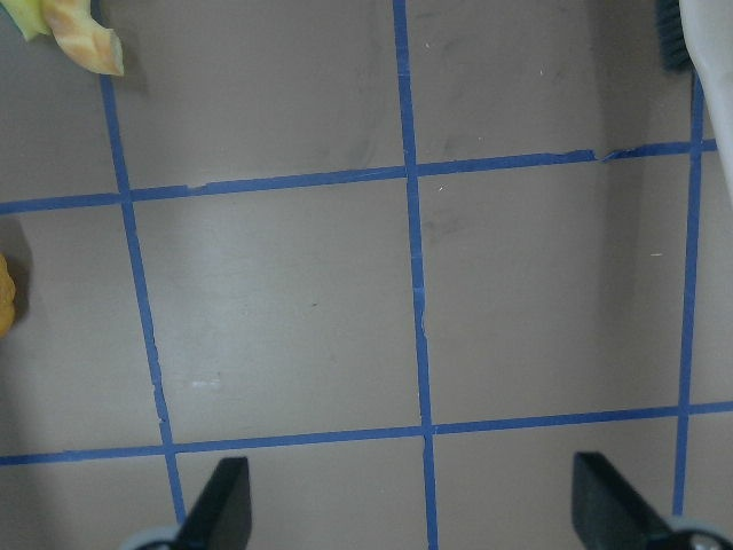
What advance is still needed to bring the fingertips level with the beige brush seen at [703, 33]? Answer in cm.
23.0 cm

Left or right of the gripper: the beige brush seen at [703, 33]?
Right

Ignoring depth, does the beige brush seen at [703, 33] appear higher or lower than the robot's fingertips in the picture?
Higher

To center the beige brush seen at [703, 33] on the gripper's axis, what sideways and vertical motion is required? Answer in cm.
22.4 cm right / 20.9 cm up

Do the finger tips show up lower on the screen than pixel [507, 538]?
No

